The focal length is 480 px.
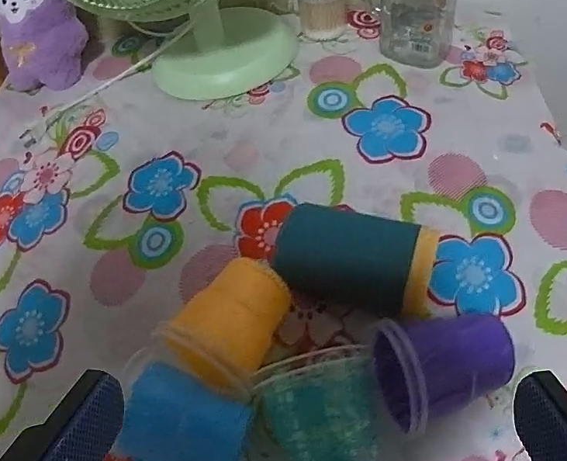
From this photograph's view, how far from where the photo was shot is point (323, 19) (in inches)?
20.52

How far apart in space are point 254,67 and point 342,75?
97 millimetres

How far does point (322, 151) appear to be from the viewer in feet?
1.435

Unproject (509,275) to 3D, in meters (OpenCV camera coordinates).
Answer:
(0.176, 0.035, 0.342)

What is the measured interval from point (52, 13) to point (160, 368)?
46.4cm

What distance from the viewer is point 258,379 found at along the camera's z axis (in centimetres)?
27.9

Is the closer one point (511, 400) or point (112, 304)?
point (511, 400)

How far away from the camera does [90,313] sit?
37.2cm

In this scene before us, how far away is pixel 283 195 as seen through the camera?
0.414m

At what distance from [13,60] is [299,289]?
19.45 inches

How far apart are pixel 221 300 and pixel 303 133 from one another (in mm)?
217

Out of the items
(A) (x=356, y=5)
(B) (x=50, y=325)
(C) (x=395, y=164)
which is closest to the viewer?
(B) (x=50, y=325)

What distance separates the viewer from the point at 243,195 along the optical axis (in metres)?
0.420

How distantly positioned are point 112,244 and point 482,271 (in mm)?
314

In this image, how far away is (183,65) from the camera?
1.689ft

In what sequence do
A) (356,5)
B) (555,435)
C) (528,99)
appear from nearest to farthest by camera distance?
(555,435) → (528,99) → (356,5)

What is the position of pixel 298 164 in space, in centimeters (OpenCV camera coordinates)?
(1.3, -6.0, 43.3)

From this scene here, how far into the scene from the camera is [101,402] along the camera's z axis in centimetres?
10.1

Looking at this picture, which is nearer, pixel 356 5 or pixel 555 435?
pixel 555 435

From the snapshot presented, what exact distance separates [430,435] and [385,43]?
400 millimetres

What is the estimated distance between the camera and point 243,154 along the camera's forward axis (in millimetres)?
450

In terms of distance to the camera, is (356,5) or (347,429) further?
(356,5)

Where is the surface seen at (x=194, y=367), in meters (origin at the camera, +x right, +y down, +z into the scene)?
(-0.055, 0.083, 0.279)
